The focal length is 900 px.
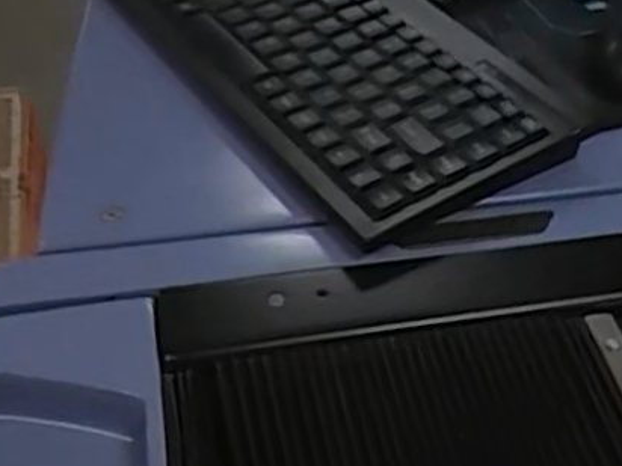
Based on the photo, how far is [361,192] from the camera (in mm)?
416

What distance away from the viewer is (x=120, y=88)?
2.465ft

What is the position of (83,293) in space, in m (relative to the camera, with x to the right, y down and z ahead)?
(-0.097, 0.026, 0.396)

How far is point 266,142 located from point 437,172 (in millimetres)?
97

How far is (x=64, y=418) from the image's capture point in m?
0.37

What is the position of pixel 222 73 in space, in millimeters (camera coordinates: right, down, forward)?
(-48, -87, 493)

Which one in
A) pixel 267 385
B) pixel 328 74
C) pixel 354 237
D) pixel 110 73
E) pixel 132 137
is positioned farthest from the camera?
pixel 132 137

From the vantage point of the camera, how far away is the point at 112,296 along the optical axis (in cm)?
39.4

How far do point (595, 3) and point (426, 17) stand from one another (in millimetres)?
152

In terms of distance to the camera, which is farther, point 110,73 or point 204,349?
point 110,73

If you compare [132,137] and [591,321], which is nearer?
[591,321]

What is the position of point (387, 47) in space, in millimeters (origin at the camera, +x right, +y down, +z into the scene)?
(43, -103, 497)

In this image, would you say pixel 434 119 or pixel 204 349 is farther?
pixel 434 119

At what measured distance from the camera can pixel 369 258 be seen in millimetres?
412

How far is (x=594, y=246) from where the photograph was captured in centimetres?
42.0

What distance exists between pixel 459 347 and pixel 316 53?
19.3 cm

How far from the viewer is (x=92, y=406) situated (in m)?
0.37

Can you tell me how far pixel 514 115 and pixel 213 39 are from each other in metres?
0.18

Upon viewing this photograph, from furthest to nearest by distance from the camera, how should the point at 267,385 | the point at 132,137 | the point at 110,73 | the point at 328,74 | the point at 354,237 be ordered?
the point at 132,137
the point at 110,73
the point at 328,74
the point at 354,237
the point at 267,385

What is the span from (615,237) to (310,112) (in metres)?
0.16

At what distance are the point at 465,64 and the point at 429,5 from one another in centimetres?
5.8

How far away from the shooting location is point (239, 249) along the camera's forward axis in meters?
0.42

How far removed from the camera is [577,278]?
0.40m
